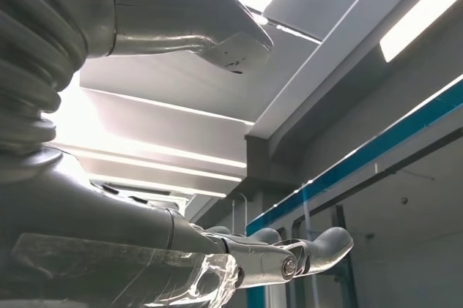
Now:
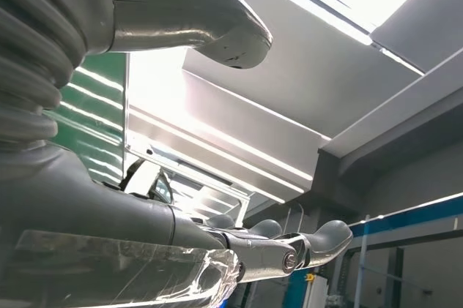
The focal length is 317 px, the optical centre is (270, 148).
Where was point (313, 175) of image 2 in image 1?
[246, 161]
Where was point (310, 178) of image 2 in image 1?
[244, 165]
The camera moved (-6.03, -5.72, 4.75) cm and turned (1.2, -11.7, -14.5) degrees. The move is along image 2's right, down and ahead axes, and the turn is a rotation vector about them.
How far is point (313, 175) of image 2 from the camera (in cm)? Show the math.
Match in image 1: (246, 161)
Lens distortion: small
Without the rotation = (246, 161) rotated by (-1.2, 11.7, 14.5) degrees = (307, 169)
Shift in x = 307 - 313 = -6 px, too small to triangulate
Depth ≈ 376.1 cm
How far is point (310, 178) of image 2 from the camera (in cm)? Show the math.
Match in image 1: (244, 165)
Lens distortion: small
Without the rotation = (244, 165) rotated by (-1.2, 11.7, 14.5) degrees = (304, 173)
Shift in x = 304 - 310 = -6 px, too small to triangulate
Depth ≈ 374.5 cm
